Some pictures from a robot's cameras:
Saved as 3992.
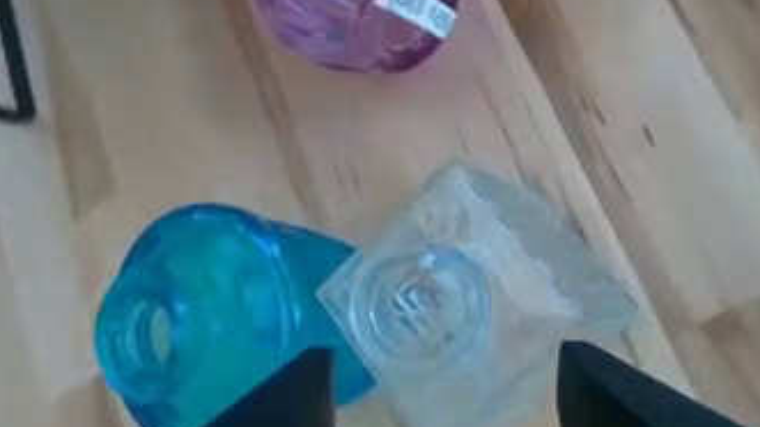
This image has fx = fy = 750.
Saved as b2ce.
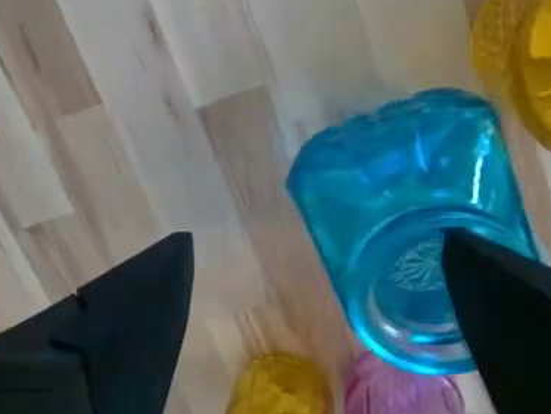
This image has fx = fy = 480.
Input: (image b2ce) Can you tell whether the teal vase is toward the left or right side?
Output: right
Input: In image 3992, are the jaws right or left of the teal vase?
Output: right
